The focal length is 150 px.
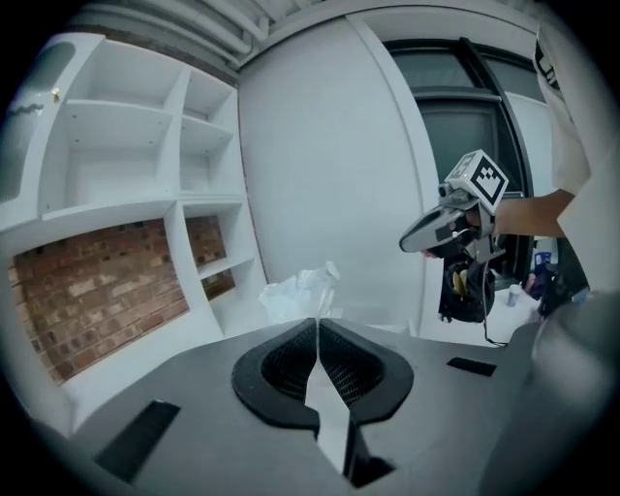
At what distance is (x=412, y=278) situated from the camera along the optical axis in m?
0.709

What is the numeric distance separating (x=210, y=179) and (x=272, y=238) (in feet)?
1.742

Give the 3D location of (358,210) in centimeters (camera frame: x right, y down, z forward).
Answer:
(24.8, -18.6, 74.1)

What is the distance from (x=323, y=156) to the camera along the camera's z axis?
2.418 ft

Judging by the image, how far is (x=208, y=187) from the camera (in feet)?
2.109

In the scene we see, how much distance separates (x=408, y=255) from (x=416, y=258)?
4.7 centimetres

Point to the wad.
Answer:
(299,291)

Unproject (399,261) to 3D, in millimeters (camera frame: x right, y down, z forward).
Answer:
(471, 81, 719)

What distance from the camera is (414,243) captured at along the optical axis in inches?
8.03

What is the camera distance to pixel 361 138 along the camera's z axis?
0.636m

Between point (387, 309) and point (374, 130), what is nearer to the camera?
point (374, 130)

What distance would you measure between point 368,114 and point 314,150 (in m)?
0.355

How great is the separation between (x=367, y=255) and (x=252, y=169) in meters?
0.953

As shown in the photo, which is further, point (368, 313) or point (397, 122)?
point (368, 313)

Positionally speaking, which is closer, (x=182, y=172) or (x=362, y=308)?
(x=182, y=172)

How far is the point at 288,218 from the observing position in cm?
91.4

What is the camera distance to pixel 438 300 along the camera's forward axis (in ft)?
2.173

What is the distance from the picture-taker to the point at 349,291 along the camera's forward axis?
2.871ft
